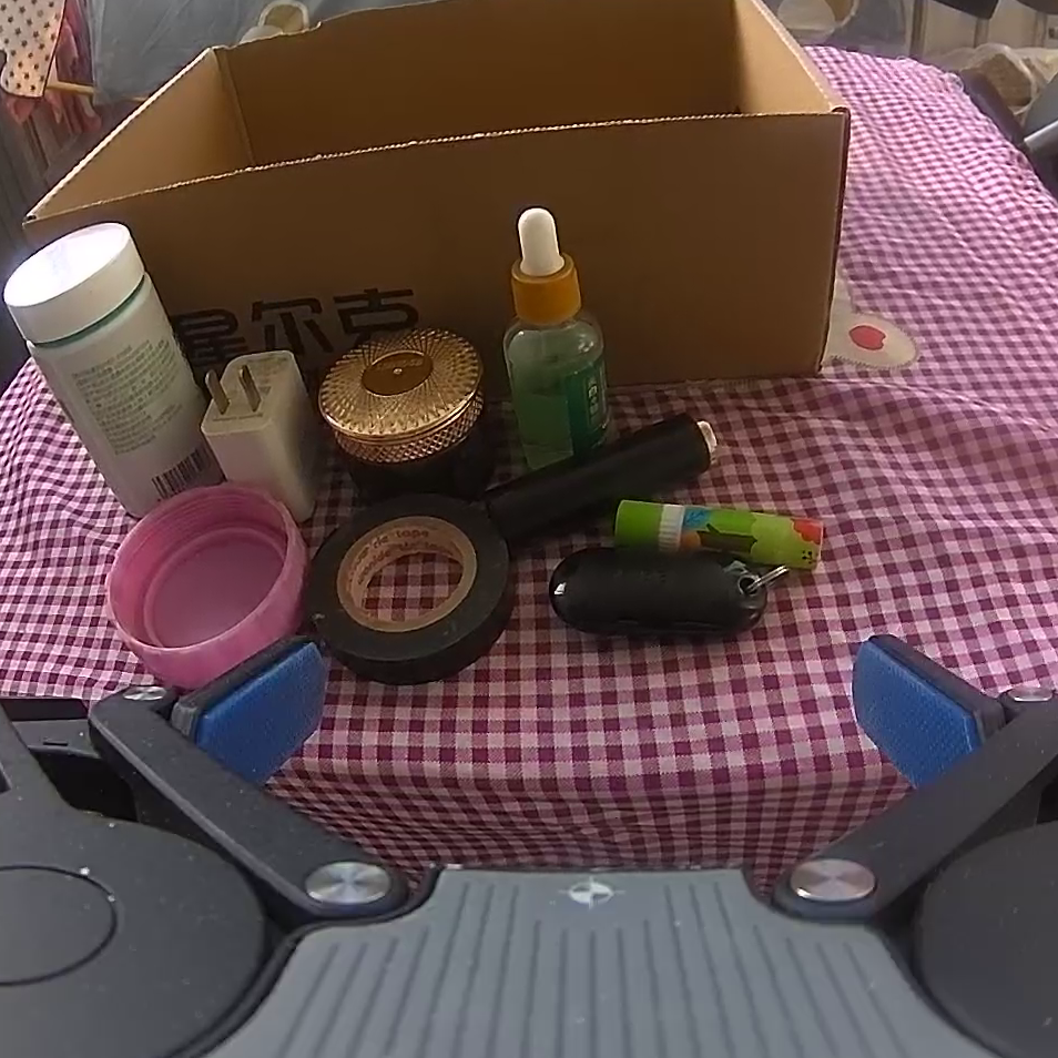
Edge to edge, the gold-lidded jar at pixel [404, 397] spans 5.4 centimetres.
Measured from the camera, the white charger plug at pixel [262, 427] is 25.7 centimetres away.
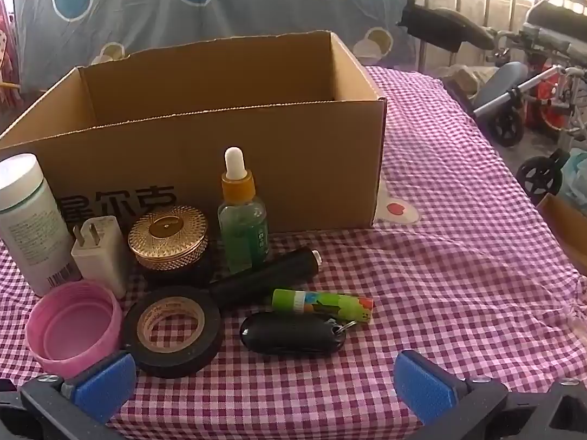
Measured from the camera, the pink lid at pixel [74, 327] is 26.4 centimetres away.
